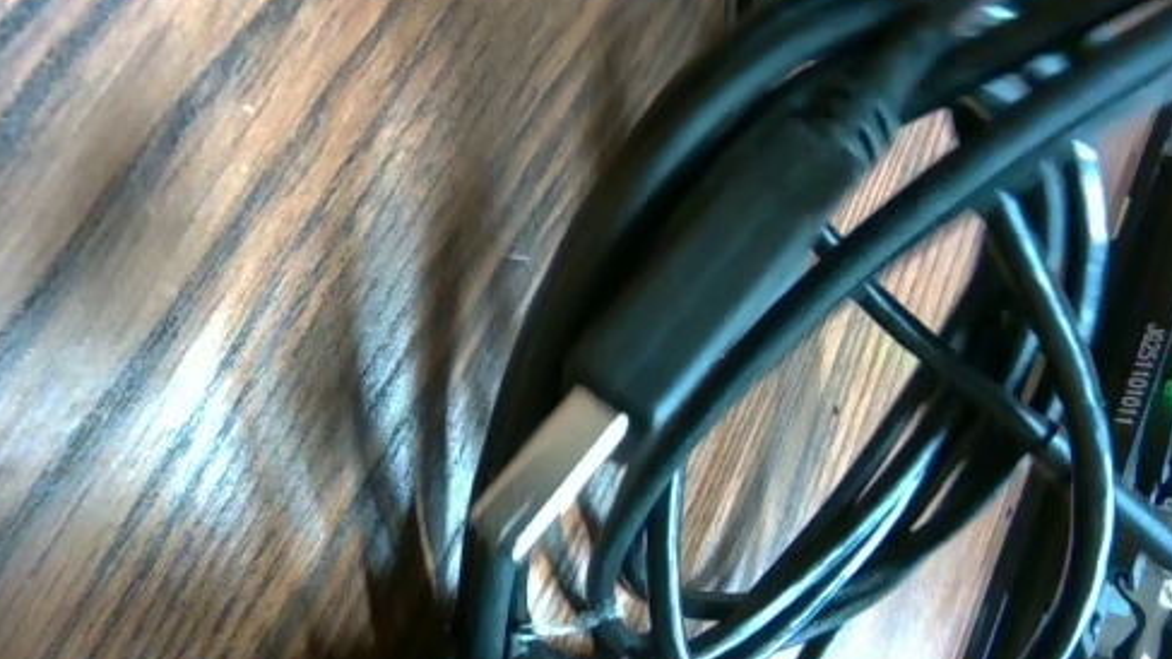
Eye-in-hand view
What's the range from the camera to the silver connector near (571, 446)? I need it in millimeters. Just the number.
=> 81
